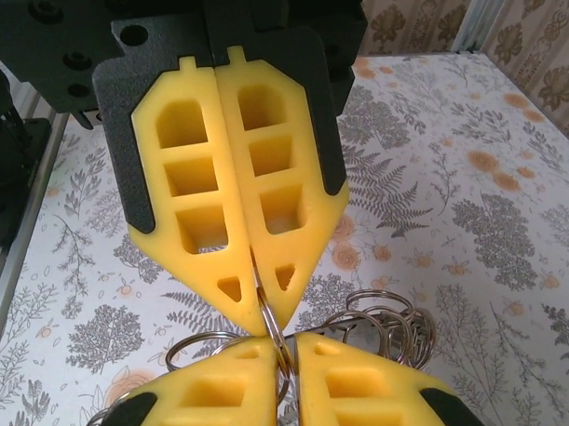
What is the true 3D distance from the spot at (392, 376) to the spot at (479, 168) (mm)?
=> roughly 480 mm
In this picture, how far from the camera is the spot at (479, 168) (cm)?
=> roughly 47.6 cm
